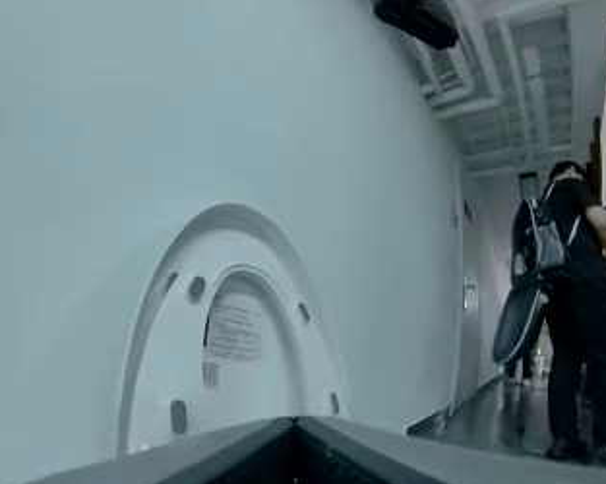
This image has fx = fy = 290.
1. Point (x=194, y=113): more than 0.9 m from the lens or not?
No
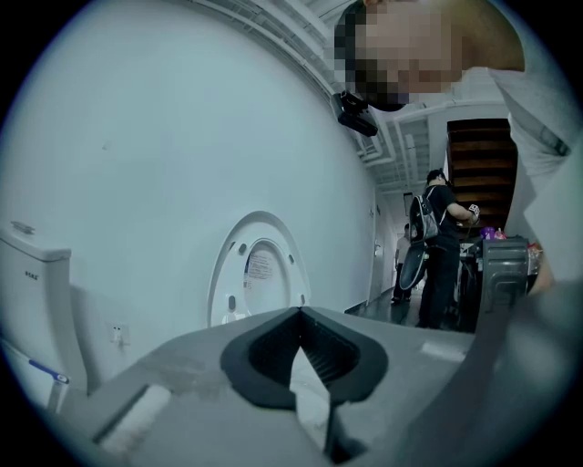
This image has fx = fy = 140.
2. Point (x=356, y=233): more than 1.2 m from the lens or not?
Yes
